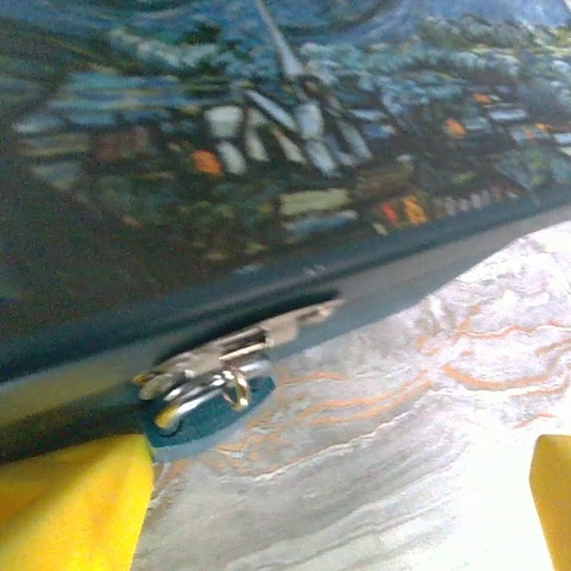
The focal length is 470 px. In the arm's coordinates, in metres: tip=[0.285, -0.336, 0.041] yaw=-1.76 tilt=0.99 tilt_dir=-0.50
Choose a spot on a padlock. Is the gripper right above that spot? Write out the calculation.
Padlock: at (204, 399)
Going straight down, the gripper lands at: (299, 472)
Gap right in the image ≈ -0.030 m
Gap up in the image ≈ 0.008 m
Image right, in the arm's axes = (cos(yaw), sin(yaw)) = (cos(-1.76), sin(-1.76)) = (-0.188, -0.982)
Image up, in the arm's axes = (-sin(yaw), cos(yaw)) = (0.982, -0.188)
Move = gap right · image right + gap up · image up = -0.030 · (-0.188, -0.982) + 0.008 · (0.982, -0.188) = (0.013, 0.028) m
New position = tip + move = (0.285, -0.336) + (0.013, 0.028) = (0.298, -0.308) m
Distance to move = √(0.013² + 0.028²) = 0.031 m
Lined up (within 0.02 m)? 0.031 ≥ 0.02, so no
